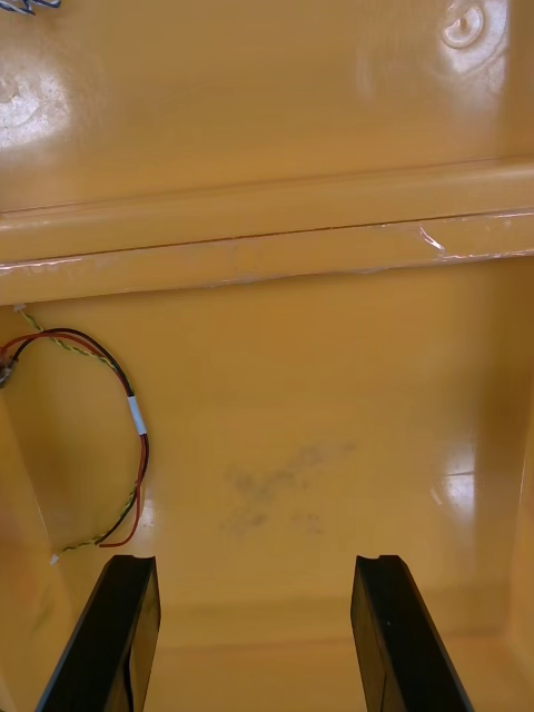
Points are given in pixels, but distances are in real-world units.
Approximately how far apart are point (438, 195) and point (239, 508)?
207 millimetres

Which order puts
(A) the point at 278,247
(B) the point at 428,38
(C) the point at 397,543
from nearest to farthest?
(A) the point at 278,247, (B) the point at 428,38, (C) the point at 397,543

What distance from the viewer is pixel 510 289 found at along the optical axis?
0.23 metres

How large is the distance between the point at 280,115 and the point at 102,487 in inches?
9.00

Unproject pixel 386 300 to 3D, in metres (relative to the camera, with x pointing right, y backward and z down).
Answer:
(0.067, -0.228, -0.028)

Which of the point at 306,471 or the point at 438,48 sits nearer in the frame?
the point at 438,48

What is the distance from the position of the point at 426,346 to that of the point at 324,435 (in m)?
0.07

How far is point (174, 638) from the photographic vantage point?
30.9cm

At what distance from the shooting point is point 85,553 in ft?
0.94

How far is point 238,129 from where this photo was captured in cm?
20.1

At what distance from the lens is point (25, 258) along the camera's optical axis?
0.16 m

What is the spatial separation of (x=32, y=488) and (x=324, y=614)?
211mm

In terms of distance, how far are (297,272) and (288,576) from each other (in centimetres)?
21.9

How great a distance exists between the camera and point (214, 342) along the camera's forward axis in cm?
23.6

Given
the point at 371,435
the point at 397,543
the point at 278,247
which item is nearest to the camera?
the point at 278,247

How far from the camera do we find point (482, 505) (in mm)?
270

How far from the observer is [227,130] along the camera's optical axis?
202 mm

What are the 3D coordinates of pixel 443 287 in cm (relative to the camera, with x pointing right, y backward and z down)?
(9.6, -22.6, -3.5)

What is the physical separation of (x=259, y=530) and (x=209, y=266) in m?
0.19

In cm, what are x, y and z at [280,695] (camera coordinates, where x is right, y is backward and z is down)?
(1.5, -28.6, 22.5)

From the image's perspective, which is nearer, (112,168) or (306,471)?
(112,168)

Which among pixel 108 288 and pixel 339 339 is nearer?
pixel 108 288

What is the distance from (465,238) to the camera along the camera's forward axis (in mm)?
154
